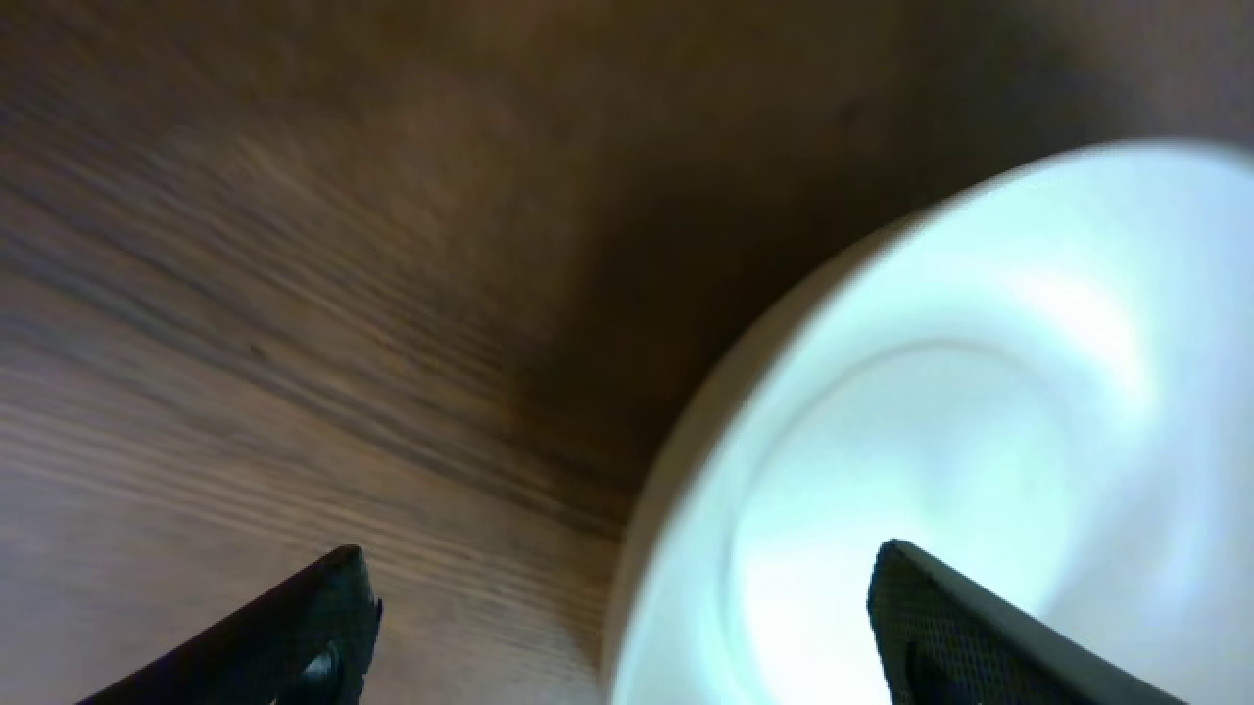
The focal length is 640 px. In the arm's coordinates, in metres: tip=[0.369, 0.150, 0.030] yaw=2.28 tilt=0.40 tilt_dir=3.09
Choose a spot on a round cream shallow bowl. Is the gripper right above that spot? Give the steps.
Round cream shallow bowl: at (976, 402)
Spot straight below the gripper: (564, 471)
Gap right in the picture ≈ 0.110 m
Gap up in the picture ≈ 0.010 m
Picture right, in the arm's axes = (cos(yaw), sin(yaw)) = (cos(2.28), sin(2.28)) = (-0.651, 0.759)
Picture up, in the arm's axes = (-sin(yaw), cos(yaw)) = (-0.759, -0.651)
Move = gap right * picture right + gap up * picture up = 0.110 * (-0.651, 0.759) + 0.010 * (-0.759, -0.651) = (-0.079, 0.077) m
New position = tip + move = (0.369, 0.150) + (-0.079, 0.077) = (0.290, 0.227) m
Length of the move = sqrt((-0.079)^2 + 0.077^2) = 0.110 m
Lined up (within 0.02 m)? 0.110 >= 0.02, so no
